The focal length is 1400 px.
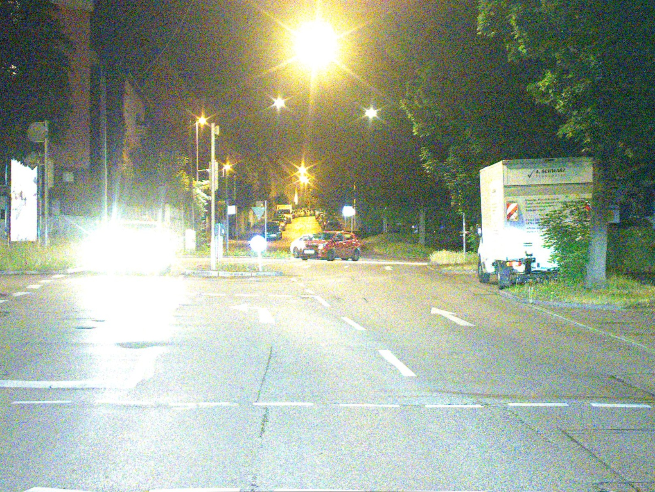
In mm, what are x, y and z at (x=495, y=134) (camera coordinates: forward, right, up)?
(43142, 5180, 3409)

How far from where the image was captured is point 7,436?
399 inches

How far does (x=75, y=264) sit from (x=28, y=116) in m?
11.5

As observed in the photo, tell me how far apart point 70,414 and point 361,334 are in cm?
862

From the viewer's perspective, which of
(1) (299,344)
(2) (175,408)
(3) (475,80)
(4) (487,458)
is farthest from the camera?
(3) (475,80)

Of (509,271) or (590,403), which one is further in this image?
(509,271)

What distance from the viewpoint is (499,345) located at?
60.2 ft

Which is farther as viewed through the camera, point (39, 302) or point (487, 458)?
point (39, 302)

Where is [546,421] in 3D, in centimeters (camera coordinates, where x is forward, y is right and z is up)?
(1114, 174, -138)

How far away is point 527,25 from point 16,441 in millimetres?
19552

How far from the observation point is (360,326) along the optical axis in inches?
827

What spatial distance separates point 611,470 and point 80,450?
350cm

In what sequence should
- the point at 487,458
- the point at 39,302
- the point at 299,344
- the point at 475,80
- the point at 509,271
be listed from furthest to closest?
the point at 475,80
the point at 509,271
the point at 39,302
the point at 299,344
the point at 487,458

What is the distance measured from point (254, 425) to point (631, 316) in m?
14.3

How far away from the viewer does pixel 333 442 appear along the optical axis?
10010 millimetres

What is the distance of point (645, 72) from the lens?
26719 mm

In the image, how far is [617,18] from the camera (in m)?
26.1

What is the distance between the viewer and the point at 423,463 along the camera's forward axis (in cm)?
909

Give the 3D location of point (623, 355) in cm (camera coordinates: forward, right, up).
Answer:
(1710, 361, -132)

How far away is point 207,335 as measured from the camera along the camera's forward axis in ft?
62.2

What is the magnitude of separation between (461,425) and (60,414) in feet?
10.5

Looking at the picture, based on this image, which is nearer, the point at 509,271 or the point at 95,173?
the point at 509,271

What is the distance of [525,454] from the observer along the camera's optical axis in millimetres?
9526
